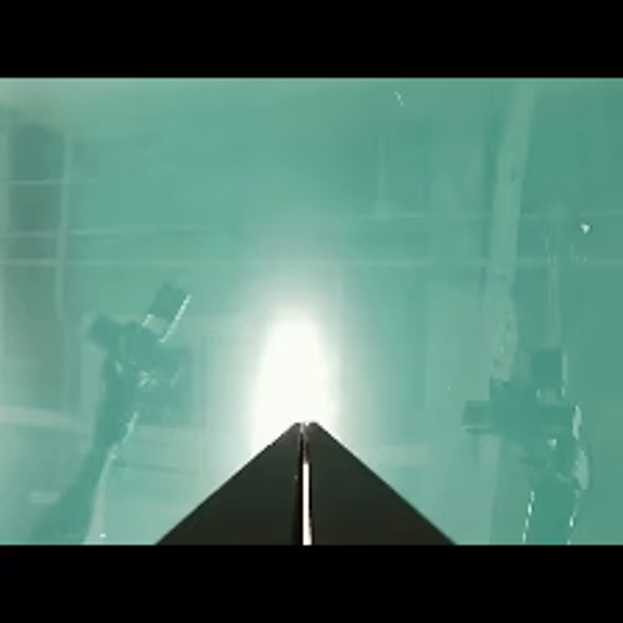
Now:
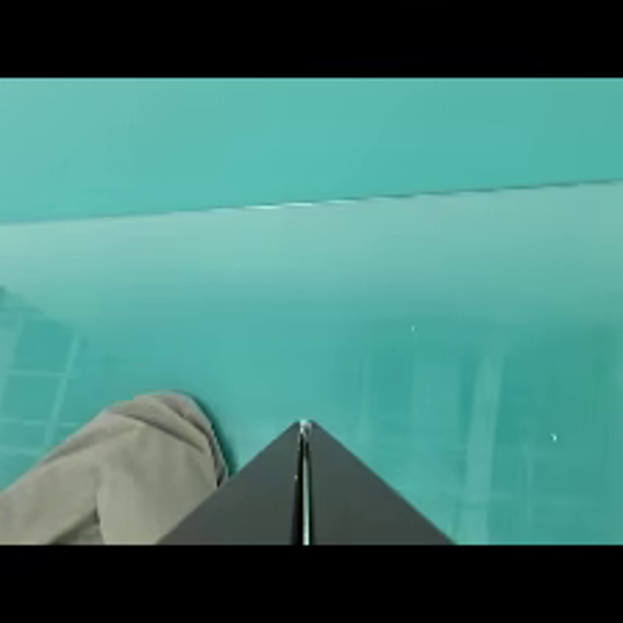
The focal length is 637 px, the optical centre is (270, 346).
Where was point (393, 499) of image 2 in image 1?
on the gripper
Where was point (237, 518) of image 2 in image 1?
on the gripper
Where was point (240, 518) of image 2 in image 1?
on the gripper
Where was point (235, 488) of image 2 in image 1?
on the gripper
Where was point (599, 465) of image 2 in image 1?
out of view
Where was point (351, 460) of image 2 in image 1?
on the gripper
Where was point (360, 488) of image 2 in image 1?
on the gripper
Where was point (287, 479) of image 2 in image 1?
on the gripper
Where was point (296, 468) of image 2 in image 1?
on the gripper
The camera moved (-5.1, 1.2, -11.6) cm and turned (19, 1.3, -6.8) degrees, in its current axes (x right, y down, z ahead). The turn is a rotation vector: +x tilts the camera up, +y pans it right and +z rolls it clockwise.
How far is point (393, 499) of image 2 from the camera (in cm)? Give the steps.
Same point in image 1: it moves with the camera, so can't triangulate
Estimated depth ≈ 12.0 cm
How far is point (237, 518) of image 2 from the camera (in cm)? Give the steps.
Same point in image 1: it moves with the camera, so can't triangulate
Estimated depth ≈ 11.2 cm
